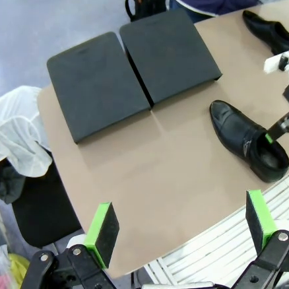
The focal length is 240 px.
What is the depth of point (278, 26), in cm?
71.4
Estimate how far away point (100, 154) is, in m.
0.613
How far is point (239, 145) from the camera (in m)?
0.591
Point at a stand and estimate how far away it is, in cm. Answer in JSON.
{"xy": [133, 71], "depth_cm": 63.7}
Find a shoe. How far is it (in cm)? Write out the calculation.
Position in the image: (242, 134)
Endpoints: (234, 154), (260, 125)
Size in the image = sqrt((260 - 234)**2 + (154 - 125)**2) = 39 px
True size ~ 9.9 cm
Distance = focal length * true size / size in the image = 240 * 9.9 / 39 = 60.9 cm
